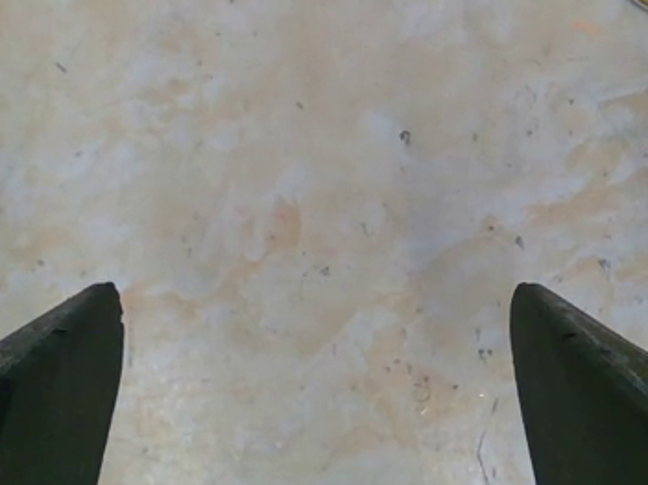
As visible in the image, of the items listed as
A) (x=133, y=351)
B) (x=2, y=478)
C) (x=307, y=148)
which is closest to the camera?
(x=2, y=478)

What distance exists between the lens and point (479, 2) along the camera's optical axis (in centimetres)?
28.9

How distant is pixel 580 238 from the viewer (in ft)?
0.905

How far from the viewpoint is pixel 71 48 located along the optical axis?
1.128 ft

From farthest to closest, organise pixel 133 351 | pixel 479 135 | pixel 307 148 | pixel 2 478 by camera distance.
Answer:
pixel 133 351
pixel 307 148
pixel 479 135
pixel 2 478

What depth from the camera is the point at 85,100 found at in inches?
13.40

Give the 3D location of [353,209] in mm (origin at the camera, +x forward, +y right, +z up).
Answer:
(302, 11, 13)

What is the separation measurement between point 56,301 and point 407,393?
154 millimetres

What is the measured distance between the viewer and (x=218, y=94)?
1.053 feet

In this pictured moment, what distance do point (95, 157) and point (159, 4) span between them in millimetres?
70

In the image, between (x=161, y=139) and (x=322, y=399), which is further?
(x=161, y=139)

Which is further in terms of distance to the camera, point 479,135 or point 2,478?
point 479,135

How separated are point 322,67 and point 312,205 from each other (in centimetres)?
5.4

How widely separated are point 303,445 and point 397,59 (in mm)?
149

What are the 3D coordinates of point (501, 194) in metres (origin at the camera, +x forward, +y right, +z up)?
(0.285, 0.063, 0.017)

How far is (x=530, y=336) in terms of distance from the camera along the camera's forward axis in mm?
137

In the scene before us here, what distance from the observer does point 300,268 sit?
308 millimetres

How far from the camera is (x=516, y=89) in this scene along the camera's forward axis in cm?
28.4

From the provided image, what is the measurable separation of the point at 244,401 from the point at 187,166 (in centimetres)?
9.6

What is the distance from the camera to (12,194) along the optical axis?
1.149 ft

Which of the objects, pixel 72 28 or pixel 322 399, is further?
pixel 72 28

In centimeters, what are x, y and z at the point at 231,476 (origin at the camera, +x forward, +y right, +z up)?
(31.3, -3.5, -9.0)

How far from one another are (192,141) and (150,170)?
2.2cm
